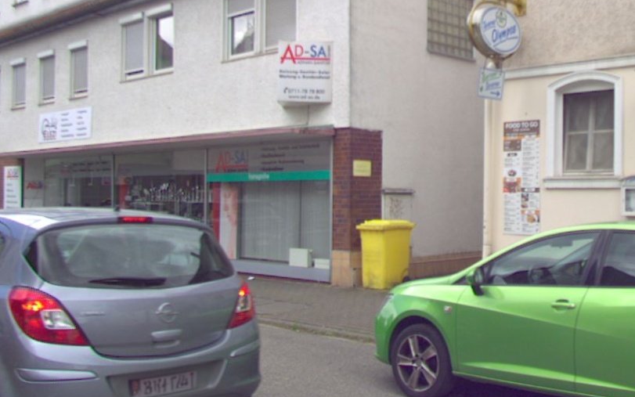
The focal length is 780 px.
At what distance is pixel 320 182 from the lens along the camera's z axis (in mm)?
13967

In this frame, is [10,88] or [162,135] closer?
[162,135]

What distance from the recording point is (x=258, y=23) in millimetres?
14780

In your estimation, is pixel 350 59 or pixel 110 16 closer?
pixel 350 59

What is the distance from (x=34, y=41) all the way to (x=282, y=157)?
11.1 meters

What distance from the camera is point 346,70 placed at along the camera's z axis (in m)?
12.9

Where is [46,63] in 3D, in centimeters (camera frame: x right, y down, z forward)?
(-712, -351, 2202)

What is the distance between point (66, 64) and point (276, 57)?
8768 mm

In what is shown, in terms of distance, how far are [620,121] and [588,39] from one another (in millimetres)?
1163

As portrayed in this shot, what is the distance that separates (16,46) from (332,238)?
46.7 ft

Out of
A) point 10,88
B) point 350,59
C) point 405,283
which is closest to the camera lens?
point 405,283

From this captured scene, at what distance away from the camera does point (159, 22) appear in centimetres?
1806

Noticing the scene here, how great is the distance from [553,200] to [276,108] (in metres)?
6.04

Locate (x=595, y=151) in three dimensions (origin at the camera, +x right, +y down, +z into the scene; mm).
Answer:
(3539, -577, 9587)

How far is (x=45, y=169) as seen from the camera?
22.2m

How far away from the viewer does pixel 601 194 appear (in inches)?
368

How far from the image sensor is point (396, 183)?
44.4 ft

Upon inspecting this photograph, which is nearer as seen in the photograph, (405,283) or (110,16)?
(405,283)

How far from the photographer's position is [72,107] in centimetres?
2074

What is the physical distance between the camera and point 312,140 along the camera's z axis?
46.1ft

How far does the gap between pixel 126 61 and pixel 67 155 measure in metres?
3.61

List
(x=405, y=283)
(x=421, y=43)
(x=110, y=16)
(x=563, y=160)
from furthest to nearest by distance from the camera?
1. (x=110, y=16)
2. (x=421, y=43)
3. (x=563, y=160)
4. (x=405, y=283)

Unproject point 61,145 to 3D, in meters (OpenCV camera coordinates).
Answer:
(-6.42, -1.32, 21.02)
